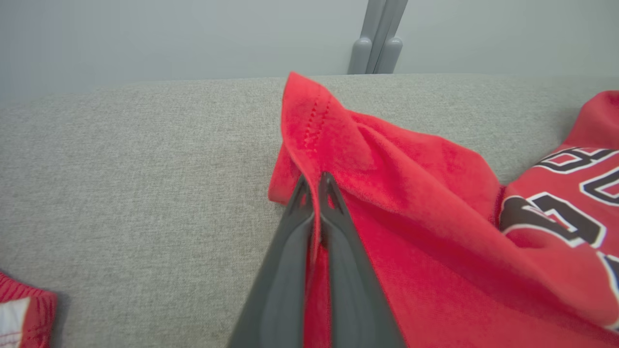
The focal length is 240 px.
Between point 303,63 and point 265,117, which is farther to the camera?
point 303,63

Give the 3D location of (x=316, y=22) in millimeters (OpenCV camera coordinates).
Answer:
(14, -274, 445)

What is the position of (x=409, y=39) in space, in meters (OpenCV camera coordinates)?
(0.211, -0.266, 0.491)

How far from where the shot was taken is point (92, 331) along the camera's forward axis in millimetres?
113

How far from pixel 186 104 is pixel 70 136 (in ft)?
0.29

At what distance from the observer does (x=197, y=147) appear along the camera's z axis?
6.82 inches

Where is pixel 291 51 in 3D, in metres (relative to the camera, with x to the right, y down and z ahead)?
(-0.038, -0.241, 0.493)

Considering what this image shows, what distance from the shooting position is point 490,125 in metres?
0.20

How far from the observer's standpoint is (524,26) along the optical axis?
1.562ft

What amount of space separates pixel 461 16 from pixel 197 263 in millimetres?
599

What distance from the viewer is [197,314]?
0.12 meters

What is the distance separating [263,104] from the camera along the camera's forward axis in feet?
0.67

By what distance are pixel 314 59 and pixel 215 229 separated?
0.47m

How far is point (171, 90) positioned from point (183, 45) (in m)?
0.32

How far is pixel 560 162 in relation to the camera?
0.532ft

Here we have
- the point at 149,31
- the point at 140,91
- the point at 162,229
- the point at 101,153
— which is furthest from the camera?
the point at 149,31

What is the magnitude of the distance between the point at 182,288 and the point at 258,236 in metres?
0.05

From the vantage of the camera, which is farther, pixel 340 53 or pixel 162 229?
pixel 340 53

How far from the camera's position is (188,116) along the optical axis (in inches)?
7.53

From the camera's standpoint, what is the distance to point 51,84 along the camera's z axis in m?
0.50

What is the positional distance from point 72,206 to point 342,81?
0.751ft

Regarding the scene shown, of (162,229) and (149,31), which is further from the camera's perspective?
(149,31)

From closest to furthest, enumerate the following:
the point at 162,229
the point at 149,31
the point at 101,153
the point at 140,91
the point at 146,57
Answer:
the point at 162,229 → the point at 101,153 → the point at 140,91 → the point at 149,31 → the point at 146,57
